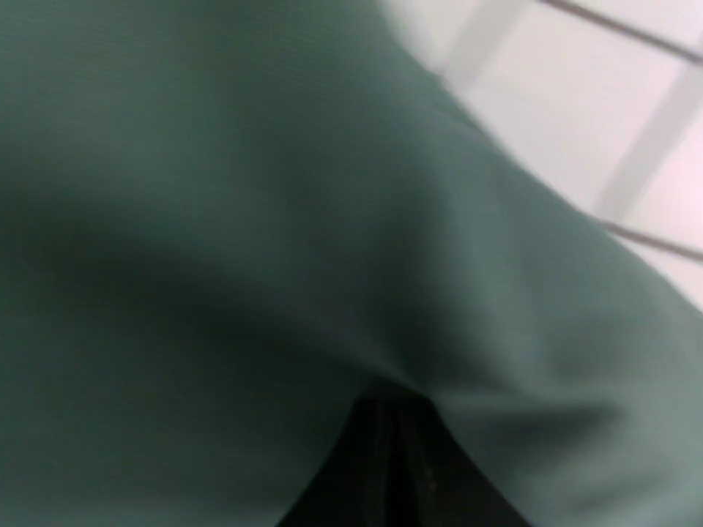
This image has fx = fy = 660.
> distance from camera to the surface at (698, 268)? Reply in plain English.
The depth of the surface at (698, 268) is 160 millimetres.
> how far the surface at (607, 41) from the surface at (592, 116)
Reply in plain English.
Taking depth into account, the surface at (607, 41) and the surface at (592, 116) are 17 millimetres apart.
> From this vantage point, how far off is the surface at (602, 185)? Reply in plain English.
The range from the camera to the surface at (602, 185) is 155 millimetres.
> what depth is the surface at (607, 41) at
Reply in plain English.
Looking through the camera, the surface at (607, 41) is about 152 millimetres away.
> How far does the surface at (592, 116) lie from the point of view of this shot? Reply in plain English.
The surface at (592, 116) lies at roughly 154 millimetres from the camera.
> Give me the depth of the surface at (687, 177). Reply in plain English.
From the lens, the surface at (687, 177) is about 157 millimetres away.
> Distance between the surface at (679, 75) and the surface at (687, 177) please
Reply in plain English.
The distance of the surface at (679, 75) from the surface at (687, 177) is about 24 millimetres.
